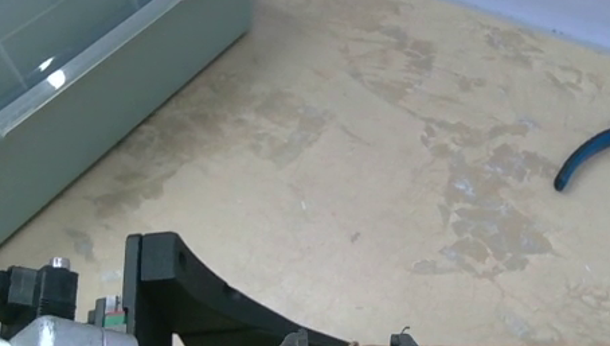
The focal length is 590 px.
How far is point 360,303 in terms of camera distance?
429mm

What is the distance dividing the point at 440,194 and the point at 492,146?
0.253 feet

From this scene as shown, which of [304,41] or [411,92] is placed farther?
[304,41]

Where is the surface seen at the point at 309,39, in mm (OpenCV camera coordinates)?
(7, -138, 631)

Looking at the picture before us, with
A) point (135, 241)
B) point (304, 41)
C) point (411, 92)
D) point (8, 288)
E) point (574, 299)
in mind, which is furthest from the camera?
point (304, 41)

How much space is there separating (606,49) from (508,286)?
33.5cm

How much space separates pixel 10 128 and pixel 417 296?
12.08 inches

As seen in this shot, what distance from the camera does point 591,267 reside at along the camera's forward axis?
17.17 inches

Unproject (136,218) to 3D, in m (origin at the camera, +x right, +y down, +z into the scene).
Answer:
(-0.137, 0.039, 0.493)

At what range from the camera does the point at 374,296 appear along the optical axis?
17.03 inches

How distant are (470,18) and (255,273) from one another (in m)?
0.383

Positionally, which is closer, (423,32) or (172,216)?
(172,216)

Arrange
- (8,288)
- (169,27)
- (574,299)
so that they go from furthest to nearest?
(169,27) → (574,299) → (8,288)

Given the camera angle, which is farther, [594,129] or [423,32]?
[423,32]

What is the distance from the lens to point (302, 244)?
0.467 metres

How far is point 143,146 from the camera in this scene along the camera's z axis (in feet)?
1.786

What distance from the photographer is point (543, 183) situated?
49.1 centimetres

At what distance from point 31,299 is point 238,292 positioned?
4.48 inches

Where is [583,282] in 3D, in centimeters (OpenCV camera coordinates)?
(21.6, 8.4, 42.8)

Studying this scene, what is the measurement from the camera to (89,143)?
0.506 m

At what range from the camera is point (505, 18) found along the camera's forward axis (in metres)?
0.643

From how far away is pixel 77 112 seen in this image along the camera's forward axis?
18.49 inches

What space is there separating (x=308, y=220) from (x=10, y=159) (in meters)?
0.221
